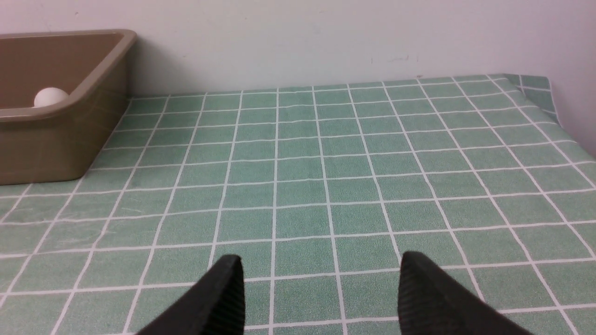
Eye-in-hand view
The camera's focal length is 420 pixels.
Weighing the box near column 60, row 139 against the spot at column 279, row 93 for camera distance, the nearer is the box near column 60, row 139.
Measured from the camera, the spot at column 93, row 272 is 31.8 cm away.
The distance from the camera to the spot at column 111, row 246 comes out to 34.0 cm.
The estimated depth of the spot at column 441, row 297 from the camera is 8.9 cm.
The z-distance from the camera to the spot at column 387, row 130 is 47.1 cm.
